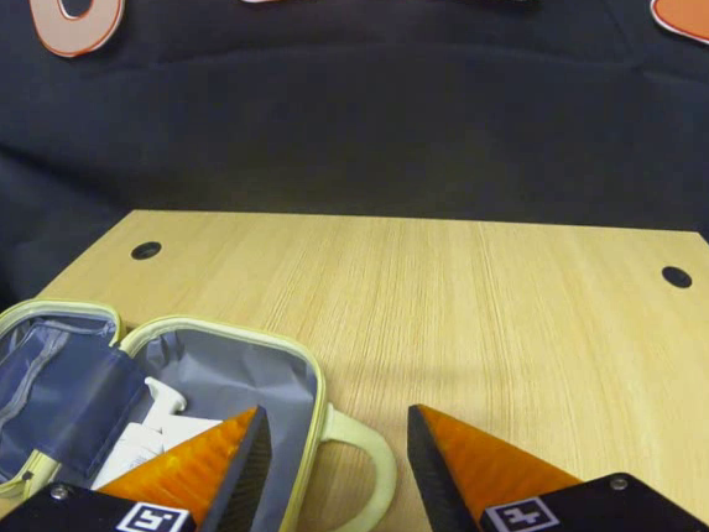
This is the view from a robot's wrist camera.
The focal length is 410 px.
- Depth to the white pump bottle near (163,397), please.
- 13.3in.
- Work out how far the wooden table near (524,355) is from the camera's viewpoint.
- The wooden table near (524,355) sits about 16.0in away.
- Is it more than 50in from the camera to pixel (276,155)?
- No
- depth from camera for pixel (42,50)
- I'd estimate 16.8in.
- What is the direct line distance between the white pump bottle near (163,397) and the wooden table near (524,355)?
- ~15.0in
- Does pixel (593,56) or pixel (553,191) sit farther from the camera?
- Pixel (553,191) is the farther one.
